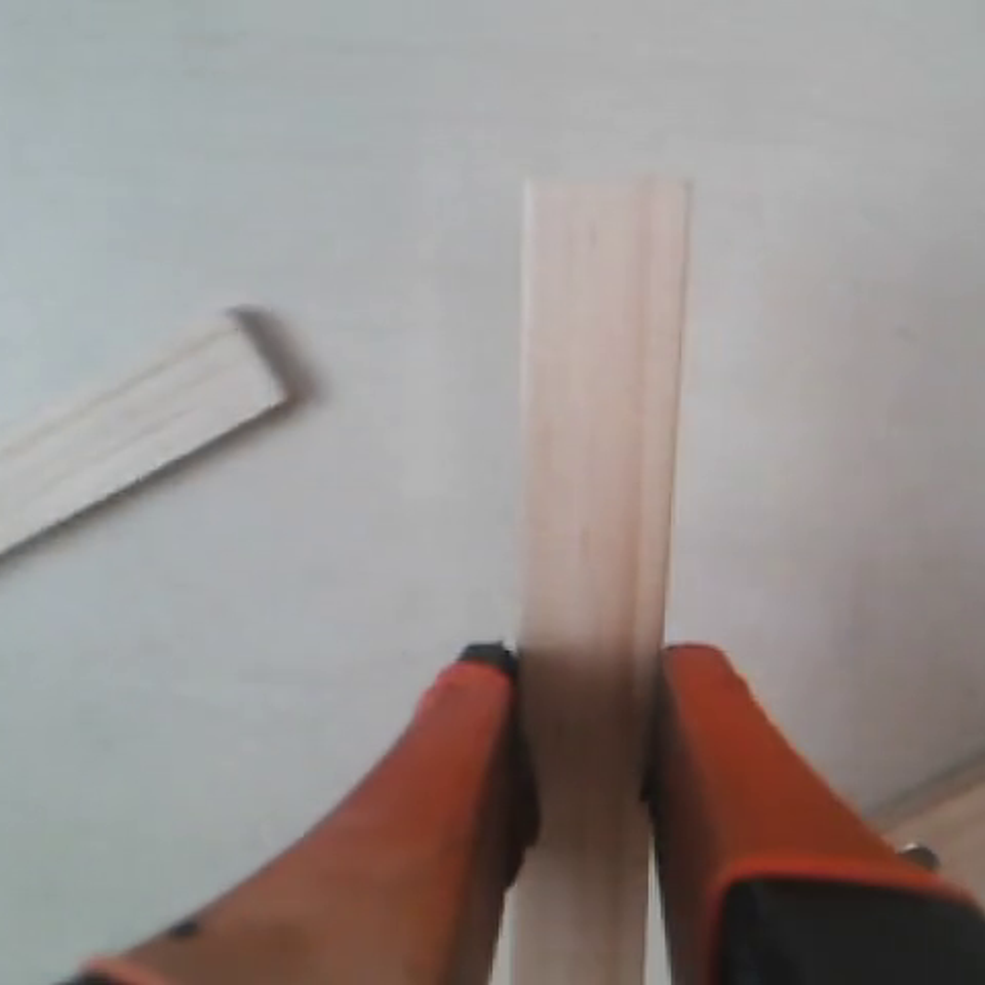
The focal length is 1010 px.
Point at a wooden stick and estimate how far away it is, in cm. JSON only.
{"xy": [95, 446], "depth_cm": 16.4}
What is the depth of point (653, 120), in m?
0.166
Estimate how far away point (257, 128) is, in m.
0.165
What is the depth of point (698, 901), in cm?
6.8
